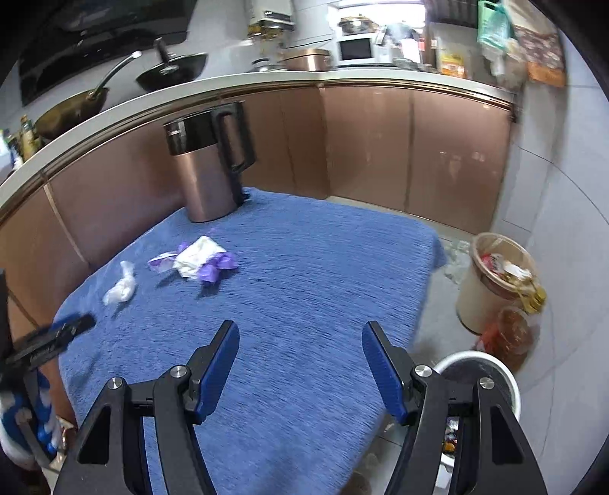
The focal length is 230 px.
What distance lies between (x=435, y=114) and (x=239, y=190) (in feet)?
2.81

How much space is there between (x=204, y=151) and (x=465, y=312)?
35.34 inches

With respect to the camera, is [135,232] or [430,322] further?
[430,322]

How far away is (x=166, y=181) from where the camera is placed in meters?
0.56

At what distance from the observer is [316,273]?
1.038 ft

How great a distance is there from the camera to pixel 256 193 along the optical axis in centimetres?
55.6

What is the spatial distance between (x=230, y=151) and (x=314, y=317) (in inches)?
15.14

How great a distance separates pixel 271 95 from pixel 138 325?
874 millimetres

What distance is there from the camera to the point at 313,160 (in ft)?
3.56

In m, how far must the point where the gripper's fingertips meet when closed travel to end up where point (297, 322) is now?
0.13

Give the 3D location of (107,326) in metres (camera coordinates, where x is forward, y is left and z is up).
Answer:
(0.278, 0.316, -0.100)

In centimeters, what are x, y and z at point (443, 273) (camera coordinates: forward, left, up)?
(87.6, -62.1, -3.9)

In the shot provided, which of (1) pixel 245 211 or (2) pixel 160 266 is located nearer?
(2) pixel 160 266

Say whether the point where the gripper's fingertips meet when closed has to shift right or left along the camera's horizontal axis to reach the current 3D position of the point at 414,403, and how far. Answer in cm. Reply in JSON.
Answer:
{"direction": "right", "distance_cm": 3.7}

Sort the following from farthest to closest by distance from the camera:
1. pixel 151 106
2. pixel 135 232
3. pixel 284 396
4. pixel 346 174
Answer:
pixel 346 174 → pixel 135 232 → pixel 151 106 → pixel 284 396

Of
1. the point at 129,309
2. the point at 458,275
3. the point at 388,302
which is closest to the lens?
the point at 388,302

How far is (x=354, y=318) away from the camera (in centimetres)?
25.1

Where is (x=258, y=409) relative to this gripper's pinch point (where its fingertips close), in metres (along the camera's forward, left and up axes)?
(0.055, 0.039, -0.097)

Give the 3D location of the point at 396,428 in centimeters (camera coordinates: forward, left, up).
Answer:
(48.8, -26.4, -44.7)

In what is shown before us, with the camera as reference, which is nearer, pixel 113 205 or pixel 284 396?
pixel 284 396

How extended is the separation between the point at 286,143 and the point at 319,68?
0.74 metres

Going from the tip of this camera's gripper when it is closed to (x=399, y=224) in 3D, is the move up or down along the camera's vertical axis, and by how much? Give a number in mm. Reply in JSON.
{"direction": "up", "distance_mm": 107}

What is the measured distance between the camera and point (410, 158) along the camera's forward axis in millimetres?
908

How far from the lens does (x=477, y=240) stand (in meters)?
0.59

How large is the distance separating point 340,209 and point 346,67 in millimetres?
1447

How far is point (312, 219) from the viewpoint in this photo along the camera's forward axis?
426 millimetres

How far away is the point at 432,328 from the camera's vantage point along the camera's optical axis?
2.308 ft
